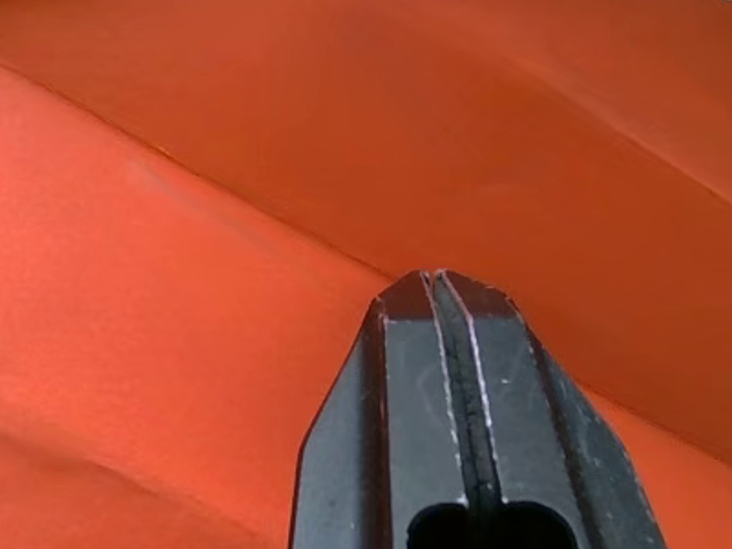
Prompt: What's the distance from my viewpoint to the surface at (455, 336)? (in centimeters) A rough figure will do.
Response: 6cm or so.

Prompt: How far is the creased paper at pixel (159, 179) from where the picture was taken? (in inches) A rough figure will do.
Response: It's roughly 4in from the lens.

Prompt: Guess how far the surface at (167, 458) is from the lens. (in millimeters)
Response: Approximately 83mm.

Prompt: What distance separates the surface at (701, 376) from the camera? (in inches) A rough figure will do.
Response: Looks like 4in.

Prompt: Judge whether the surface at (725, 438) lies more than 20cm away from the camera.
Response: No

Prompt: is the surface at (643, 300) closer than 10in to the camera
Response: Yes

